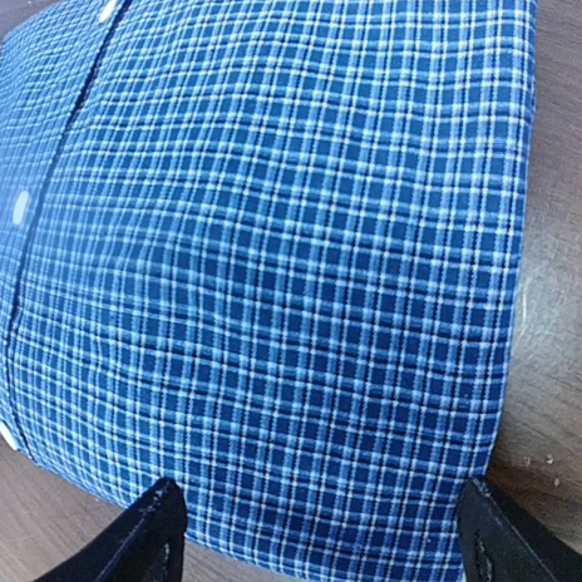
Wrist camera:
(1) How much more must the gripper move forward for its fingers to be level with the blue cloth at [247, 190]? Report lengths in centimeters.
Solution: I'd say 5.4 centimeters.
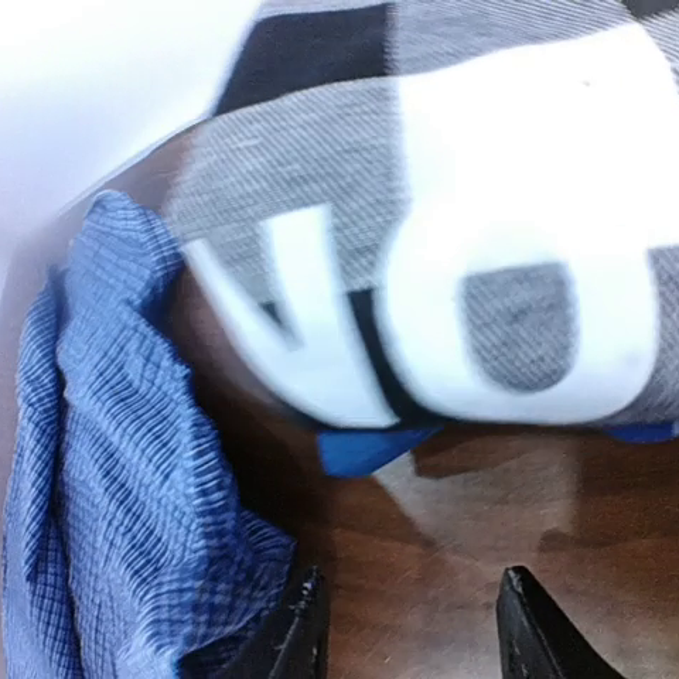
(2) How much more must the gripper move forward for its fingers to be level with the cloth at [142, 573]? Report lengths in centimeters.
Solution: I'd say 6.6 centimeters.
